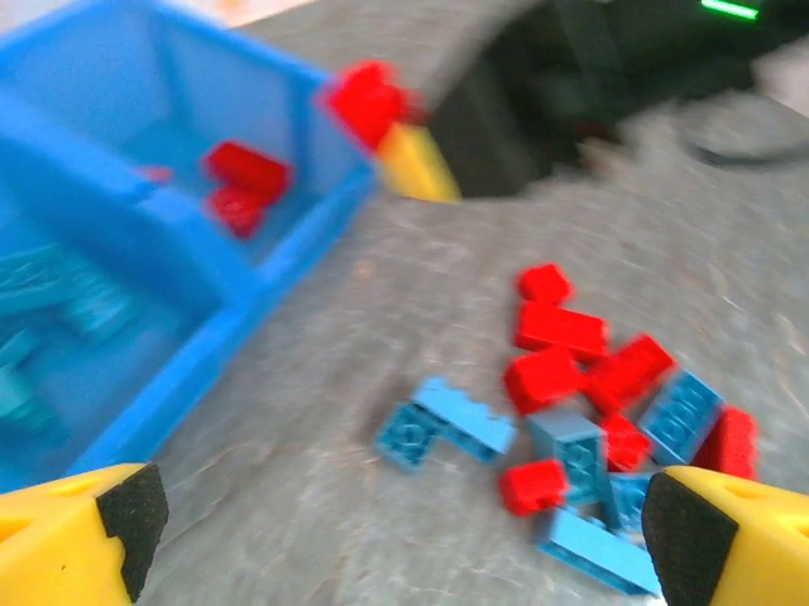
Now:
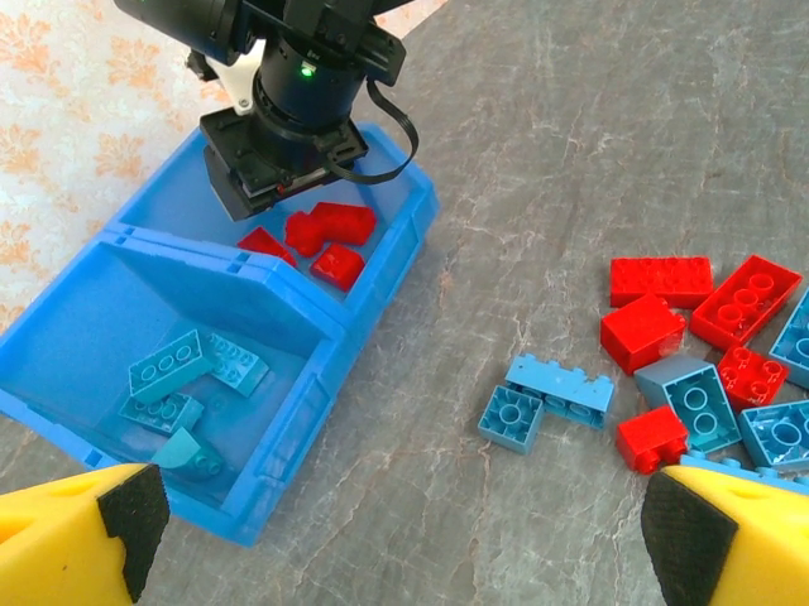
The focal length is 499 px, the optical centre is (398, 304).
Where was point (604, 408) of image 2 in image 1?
[499, 448]
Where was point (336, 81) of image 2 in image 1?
moved
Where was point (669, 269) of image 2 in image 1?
[574, 324]
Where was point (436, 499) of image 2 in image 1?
[311, 506]
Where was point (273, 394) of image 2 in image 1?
[137, 348]
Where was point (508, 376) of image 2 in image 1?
[417, 396]
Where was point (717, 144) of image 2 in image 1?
[633, 217]
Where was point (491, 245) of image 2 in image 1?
[416, 247]
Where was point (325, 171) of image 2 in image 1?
moved
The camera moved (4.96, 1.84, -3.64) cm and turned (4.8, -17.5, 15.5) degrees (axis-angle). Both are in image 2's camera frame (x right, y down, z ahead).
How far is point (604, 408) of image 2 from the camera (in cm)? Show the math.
In image 1: (499, 448)
Lens distortion: small
Without the rotation = (499, 448) rotated by (-4.8, 17.5, -15.5) degrees = (727, 457)
Shift in x = 727 - 604 = 123 px
Pixels from centre = 727 - 398 = 329 px
Depth = (focal length * move right - pixels from centre * move ahead) / shift = (499 * 4.96 - 329 * (-3.64)) / 123 = (2475.04 - (-1197.56)) / 123 = 3672.6 / 123 = 29.9 cm
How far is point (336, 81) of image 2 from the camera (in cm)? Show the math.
In image 1: it moved, so can't triangulate
Depth ~ 26.8 cm
